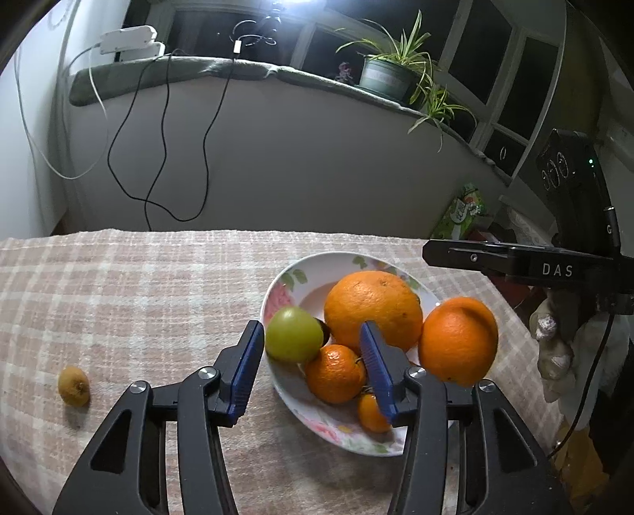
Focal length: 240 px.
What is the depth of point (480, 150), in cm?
155.3
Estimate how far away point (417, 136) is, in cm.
55.3
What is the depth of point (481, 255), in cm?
12.5
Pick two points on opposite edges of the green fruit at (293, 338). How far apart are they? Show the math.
True span ≈ 3.2 cm
Edge pixels: (291, 362), (298, 307)
Span in the image = √((298 - 291)² + (362 - 307)²) = 55 px
